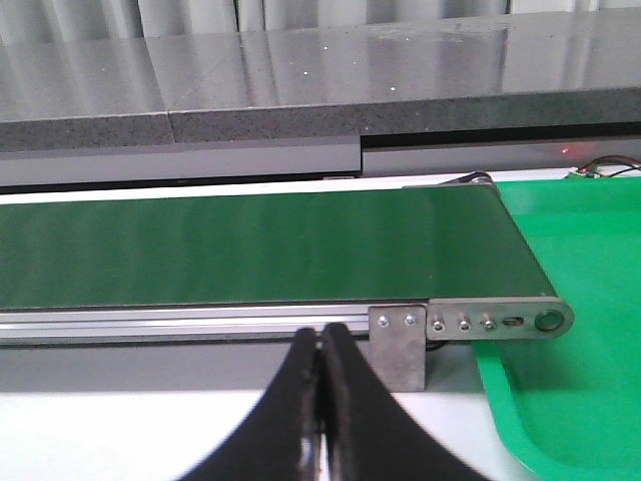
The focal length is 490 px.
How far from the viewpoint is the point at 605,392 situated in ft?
0.997

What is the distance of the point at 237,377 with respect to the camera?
0.341m

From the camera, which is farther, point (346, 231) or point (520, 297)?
point (346, 231)

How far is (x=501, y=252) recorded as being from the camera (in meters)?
0.325

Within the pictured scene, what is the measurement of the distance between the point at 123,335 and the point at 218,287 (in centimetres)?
6.6

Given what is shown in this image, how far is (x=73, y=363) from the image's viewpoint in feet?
1.193

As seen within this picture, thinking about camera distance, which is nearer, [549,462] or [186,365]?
[549,462]

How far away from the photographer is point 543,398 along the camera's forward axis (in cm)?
30.4

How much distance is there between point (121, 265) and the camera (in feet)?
1.126

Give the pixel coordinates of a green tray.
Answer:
[571,302]

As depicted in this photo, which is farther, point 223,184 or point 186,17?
point 186,17

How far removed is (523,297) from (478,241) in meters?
0.065

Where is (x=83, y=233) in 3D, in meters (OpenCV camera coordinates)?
(-0.181, 0.004, 0.386)

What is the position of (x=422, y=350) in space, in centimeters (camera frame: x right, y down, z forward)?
(6.4, 7.4, 30.0)

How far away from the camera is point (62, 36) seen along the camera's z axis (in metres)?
1.128

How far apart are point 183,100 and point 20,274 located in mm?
328

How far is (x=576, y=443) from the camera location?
276mm

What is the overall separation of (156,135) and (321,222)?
296 mm
